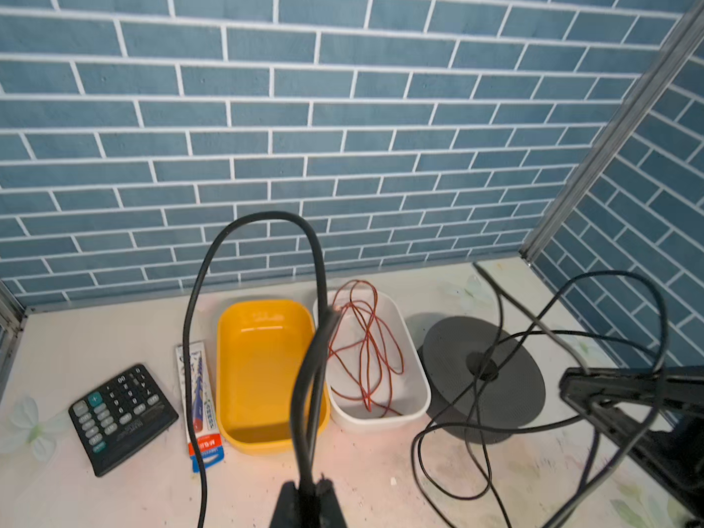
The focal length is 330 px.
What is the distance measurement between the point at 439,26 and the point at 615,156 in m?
0.513

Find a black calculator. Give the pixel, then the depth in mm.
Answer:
(123, 419), 432 mm

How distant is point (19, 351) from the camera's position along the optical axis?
48.6 centimetres

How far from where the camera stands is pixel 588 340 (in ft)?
2.564

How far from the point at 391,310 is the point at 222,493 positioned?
0.397 meters

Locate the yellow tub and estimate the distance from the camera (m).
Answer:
[258,368], 0.559 m

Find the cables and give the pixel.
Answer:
[300, 394]

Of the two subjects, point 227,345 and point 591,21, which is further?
point 591,21

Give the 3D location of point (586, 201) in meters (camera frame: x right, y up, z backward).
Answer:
(0.522, 0.126, -0.871)

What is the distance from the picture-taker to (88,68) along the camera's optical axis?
1.328 feet

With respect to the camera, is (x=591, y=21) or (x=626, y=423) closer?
(x=626, y=423)

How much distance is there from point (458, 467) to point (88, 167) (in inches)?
28.11

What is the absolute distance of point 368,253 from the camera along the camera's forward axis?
0.808 metres

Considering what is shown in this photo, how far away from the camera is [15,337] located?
533 millimetres

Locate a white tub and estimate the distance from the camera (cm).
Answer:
(409, 384), 58.2 cm

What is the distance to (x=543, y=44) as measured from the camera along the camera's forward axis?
0.624 metres

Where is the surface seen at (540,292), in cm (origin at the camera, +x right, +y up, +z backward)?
(43.3, -7.0, -86.0)

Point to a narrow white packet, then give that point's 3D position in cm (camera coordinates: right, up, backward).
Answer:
(203, 390), at (-24.2, -19.1, -49.8)

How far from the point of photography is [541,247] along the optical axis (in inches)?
38.06

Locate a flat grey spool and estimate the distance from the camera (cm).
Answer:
(450,348), 60.2 cm

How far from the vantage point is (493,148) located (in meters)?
0.728

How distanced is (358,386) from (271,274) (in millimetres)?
310

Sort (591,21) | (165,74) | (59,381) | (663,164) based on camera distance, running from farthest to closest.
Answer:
(663,164) → (591,21) → (59,381) → (165,74)
